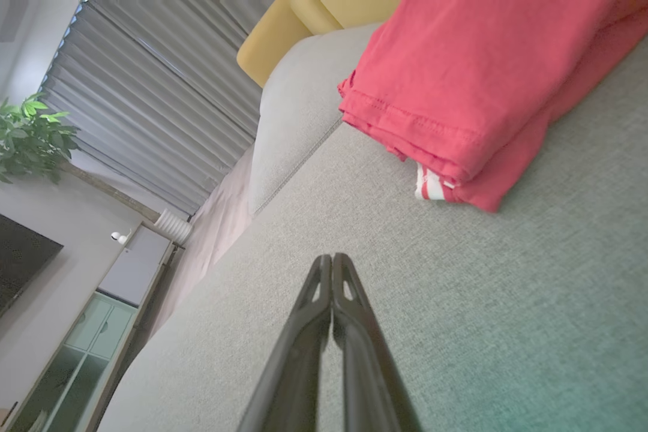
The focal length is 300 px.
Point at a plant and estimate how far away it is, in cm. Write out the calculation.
Location: (28, 138)
Edge pixels: (28, 97), (29, 175)
Apparent span = √((29 − 28)² + (175 − 97)²) = 78 px
Physical span ≈ 71.0 cm
Distance from the camera = focal length × physical span / apparent span = 300 × 71.0 / 78 = 273.1 cm
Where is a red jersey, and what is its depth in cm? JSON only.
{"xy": [484, 90], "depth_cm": 14.4}
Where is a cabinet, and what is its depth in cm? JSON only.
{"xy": [95, 324], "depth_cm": 196.9}
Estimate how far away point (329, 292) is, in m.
0.084
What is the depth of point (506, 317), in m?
0.125
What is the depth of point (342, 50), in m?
0.759
